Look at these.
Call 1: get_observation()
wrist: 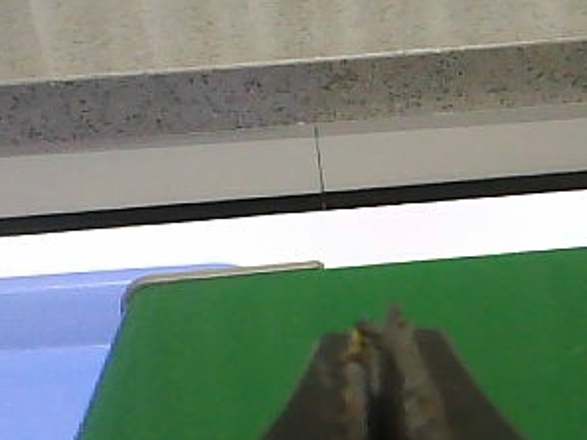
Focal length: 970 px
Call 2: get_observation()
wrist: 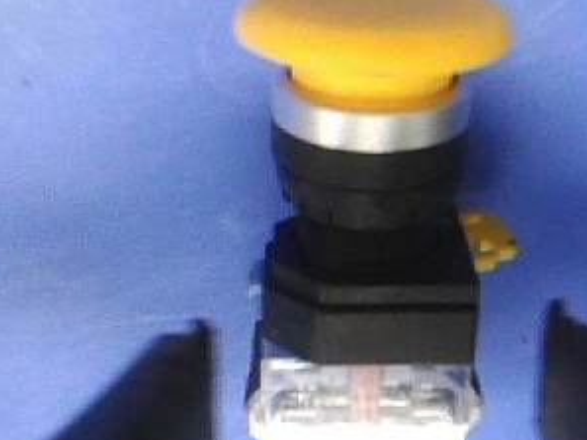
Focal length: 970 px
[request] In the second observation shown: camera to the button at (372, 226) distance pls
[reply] 0.132 m
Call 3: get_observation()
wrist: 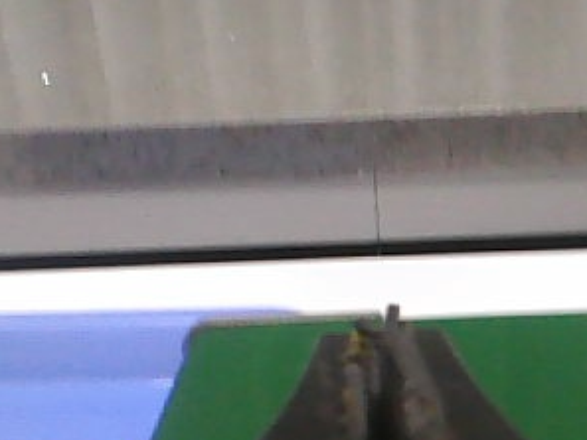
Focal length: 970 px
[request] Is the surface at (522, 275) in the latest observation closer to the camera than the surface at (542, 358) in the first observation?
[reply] Nope
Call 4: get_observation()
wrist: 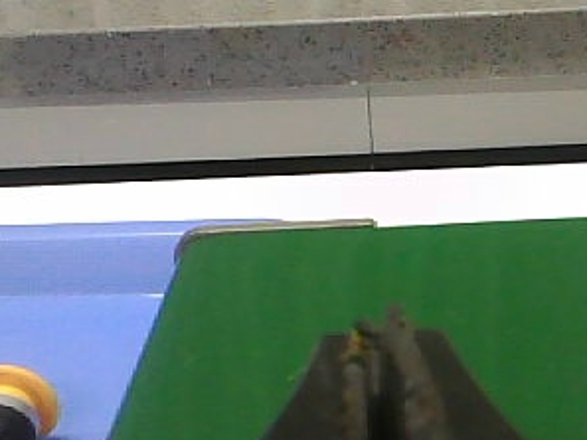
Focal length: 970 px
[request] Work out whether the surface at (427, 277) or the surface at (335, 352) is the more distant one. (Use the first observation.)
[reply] The surface at (427, 277)
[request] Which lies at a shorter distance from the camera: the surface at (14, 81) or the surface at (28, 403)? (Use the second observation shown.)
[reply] The surface at (14, 81)
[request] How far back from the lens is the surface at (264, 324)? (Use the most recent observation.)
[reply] 0.332 m
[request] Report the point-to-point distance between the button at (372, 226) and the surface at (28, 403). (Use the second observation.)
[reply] 0.078 m
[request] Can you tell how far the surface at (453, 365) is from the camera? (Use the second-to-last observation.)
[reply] 0.106 m
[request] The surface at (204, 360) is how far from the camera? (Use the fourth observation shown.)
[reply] 0.320 m
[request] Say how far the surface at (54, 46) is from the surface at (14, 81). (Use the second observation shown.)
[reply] 0.008 m
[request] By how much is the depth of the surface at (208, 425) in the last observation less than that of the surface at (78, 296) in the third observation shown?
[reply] 0.275 m
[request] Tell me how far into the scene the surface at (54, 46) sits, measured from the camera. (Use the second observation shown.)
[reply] 0.149 m
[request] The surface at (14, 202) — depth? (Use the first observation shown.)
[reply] 0.588 m
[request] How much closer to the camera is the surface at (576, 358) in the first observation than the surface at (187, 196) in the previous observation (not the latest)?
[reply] 0.269 m
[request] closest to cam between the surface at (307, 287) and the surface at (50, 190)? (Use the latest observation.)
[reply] The surface at (307, 287)
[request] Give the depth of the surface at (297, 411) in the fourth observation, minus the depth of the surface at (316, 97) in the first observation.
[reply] -0.445 m
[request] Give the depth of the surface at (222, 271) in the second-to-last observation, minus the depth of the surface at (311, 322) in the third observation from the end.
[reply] 0.442 m
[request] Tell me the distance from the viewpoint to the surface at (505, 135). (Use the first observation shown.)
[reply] 0.555 m
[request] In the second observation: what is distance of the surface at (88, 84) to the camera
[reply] 0.153 m
